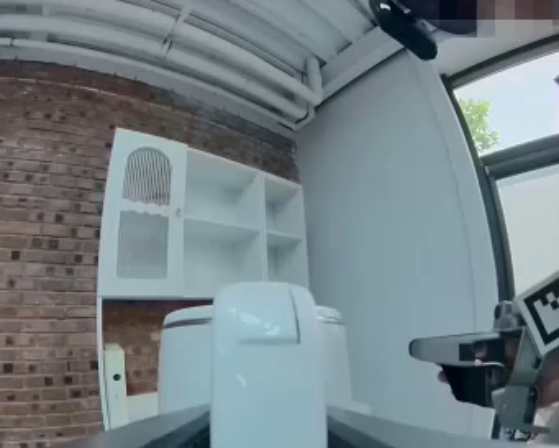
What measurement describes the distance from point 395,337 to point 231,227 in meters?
1.05

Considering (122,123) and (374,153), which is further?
(374,153)

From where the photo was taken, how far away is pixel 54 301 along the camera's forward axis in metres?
0.79

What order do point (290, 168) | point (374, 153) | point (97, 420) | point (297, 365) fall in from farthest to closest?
point (290, 168), point (374, 153), point (97, 420), point (297, 365)

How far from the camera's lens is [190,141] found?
4.909ft

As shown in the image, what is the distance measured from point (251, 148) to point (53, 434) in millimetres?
2033

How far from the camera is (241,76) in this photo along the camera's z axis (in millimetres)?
1490

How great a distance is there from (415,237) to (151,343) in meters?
1.46

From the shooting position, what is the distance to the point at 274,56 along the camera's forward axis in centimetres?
175.9

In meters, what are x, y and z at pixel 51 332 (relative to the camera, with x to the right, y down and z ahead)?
(-0.968, 0.413, 0.735)

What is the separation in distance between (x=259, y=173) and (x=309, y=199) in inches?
26.31

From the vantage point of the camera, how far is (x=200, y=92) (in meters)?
1.62

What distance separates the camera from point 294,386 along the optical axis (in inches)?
2.91

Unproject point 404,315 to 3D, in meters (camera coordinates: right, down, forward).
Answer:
(0.679, 0.468, 1.197)

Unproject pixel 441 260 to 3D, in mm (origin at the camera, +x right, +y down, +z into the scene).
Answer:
(822, 152, 1136)

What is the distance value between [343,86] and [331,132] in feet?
1.19

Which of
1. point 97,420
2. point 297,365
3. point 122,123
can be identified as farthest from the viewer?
point 122,123

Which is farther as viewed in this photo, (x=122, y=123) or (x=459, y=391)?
(x=122, y=123)

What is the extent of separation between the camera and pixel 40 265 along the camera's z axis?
2.606ft

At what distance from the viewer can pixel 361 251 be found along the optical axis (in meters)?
1.49

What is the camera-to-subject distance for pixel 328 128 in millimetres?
1902

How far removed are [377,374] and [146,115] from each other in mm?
2031

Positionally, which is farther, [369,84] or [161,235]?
[369,84]
